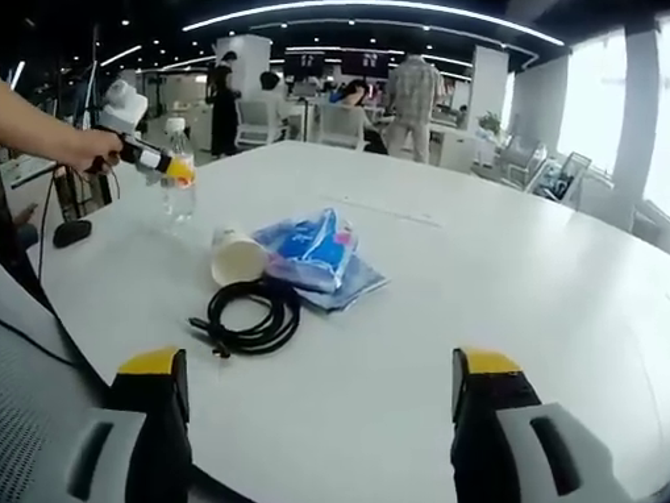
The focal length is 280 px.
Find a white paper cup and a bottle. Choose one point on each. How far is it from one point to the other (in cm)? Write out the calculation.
White paper cup: at (240, 258), depth ~ 35.1 cm
Bottle: at (178, 188), depth ~ 40.8 cm
Offset in the image plane ~ 16.4 cm
Depth offset = 40.8 - 35.1 = 5.7 cm
Total distance = sqrt(offset in the image plane**2 + depth offset**2) = sqrt(16.4**2 + 5.7**2) = 17.4 cm
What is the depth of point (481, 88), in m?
4.26
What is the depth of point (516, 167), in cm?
211.9
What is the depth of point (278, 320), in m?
0.29
